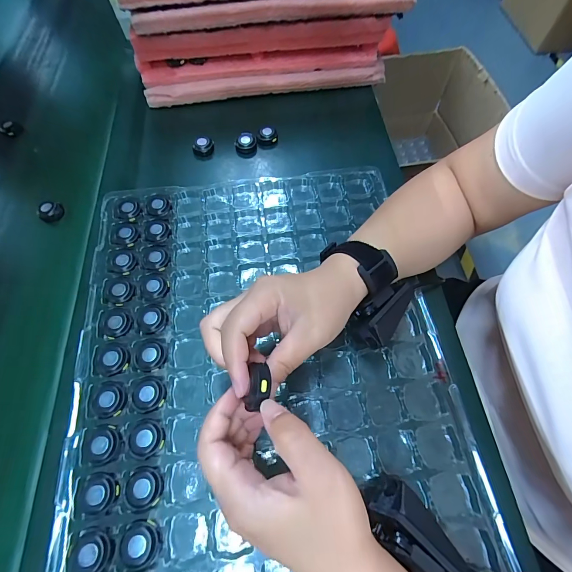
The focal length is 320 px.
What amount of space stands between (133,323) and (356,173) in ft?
1.09

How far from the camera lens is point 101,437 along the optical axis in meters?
0.28

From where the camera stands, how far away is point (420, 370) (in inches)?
12.80

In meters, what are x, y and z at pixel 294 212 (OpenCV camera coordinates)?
(0.010, -0.093, 0.400)

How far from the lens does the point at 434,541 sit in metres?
0.23

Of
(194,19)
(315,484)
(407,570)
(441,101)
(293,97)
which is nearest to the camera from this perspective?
(315,484)

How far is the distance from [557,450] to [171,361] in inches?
12.77

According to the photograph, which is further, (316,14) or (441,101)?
(441,101)

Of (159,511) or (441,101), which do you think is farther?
(441,101)

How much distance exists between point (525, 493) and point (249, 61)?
2.058 ft

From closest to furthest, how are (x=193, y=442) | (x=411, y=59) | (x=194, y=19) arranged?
(x=193, y=442), (x=194, y=19), (x=411, y=59)

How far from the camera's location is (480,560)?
0.849 feet

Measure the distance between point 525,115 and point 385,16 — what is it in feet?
0.98

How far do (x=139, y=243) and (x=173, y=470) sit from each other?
0.787 feet

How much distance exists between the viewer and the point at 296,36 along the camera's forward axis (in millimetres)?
450

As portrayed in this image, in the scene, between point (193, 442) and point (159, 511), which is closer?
point (159, 511)

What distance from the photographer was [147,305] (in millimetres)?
341

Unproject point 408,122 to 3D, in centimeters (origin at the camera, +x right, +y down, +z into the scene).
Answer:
(39.1, -52.8, 103.0)

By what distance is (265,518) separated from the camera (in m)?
0.17

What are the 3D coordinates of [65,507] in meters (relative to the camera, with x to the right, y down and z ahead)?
(-0.177, 0.177, 0.260)

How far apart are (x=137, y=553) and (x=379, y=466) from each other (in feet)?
0.66

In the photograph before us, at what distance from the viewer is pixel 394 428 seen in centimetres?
29.5

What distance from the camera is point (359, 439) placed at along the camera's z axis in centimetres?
29.4
